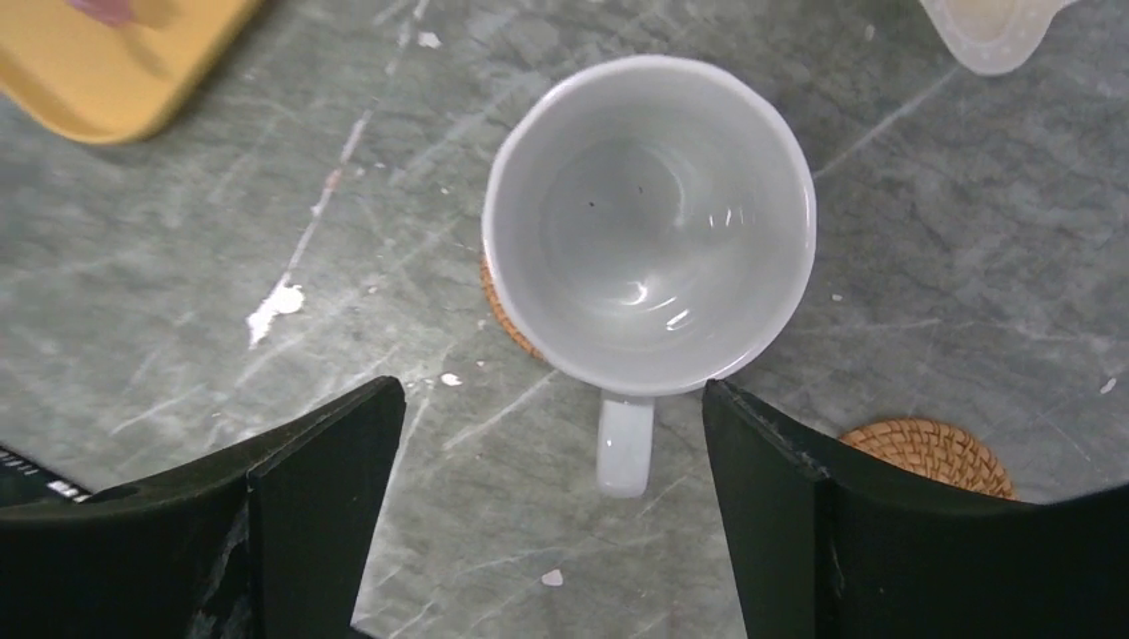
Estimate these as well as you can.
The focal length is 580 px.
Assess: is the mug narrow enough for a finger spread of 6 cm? No
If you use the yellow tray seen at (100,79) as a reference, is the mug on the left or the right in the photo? Right
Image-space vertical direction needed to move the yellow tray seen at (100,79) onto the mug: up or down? Down
